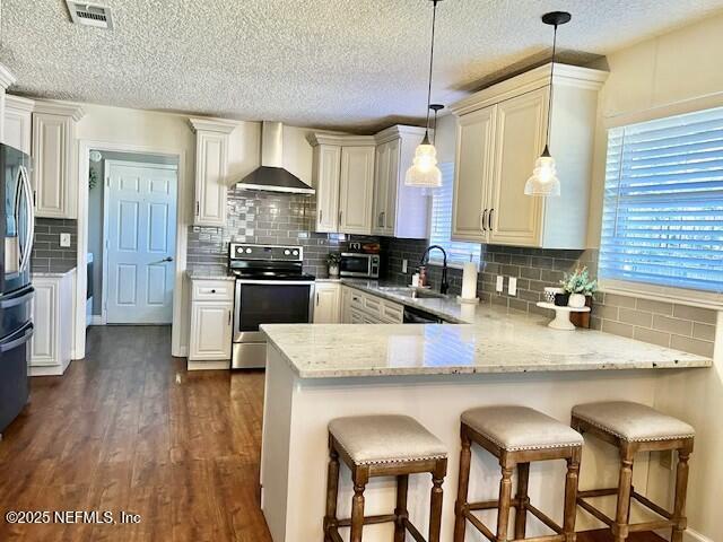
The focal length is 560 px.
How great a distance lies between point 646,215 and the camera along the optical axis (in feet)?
8.94

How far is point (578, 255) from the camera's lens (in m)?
3.14

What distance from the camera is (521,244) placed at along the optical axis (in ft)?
10.4

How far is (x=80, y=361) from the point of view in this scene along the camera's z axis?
17.1 ft

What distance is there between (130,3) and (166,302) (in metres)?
5.27

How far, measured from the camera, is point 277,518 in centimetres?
230

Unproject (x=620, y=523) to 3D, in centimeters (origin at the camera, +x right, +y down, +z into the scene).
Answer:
(101, 99, 219)

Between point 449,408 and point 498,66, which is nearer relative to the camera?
point 449,408

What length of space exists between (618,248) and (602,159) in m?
0.50

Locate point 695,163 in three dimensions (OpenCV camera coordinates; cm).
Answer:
(148, -48, 248)

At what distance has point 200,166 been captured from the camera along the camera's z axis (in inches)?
205

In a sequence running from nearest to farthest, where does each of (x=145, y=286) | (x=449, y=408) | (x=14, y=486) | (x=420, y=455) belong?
(x=420, y=455), (x=449, y=408), (x=14, y=486), (x=145, y=286)

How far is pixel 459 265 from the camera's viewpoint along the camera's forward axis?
454 cm

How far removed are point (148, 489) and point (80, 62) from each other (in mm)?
2711

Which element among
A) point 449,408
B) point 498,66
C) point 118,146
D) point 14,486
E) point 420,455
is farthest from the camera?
point 118,146

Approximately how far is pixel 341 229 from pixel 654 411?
368cm

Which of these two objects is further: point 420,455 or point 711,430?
point 711,430

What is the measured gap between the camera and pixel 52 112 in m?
4.73

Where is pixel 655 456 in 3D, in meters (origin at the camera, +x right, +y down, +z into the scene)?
(1.39, 0.88, 2.64)

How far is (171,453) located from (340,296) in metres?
2.50

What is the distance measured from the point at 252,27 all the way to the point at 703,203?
2.31 metres

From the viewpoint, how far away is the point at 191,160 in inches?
212

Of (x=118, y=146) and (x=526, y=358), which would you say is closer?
(x=526, y=358)
